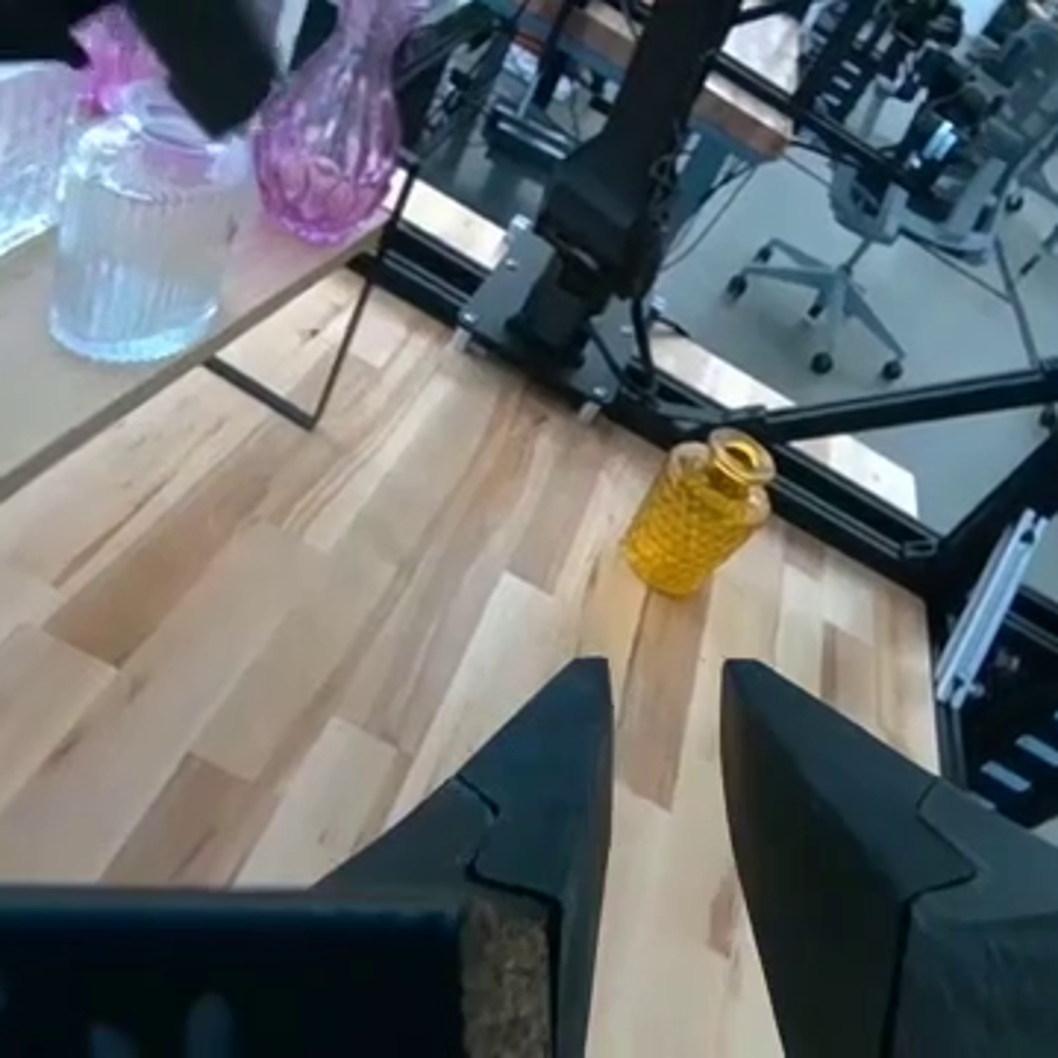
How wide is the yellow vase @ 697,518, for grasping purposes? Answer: ~2.6 in
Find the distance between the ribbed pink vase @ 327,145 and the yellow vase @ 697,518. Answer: ~11.7 in
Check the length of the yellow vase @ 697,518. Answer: ~4.4 in
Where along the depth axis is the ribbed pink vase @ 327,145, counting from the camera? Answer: ~15.6 in
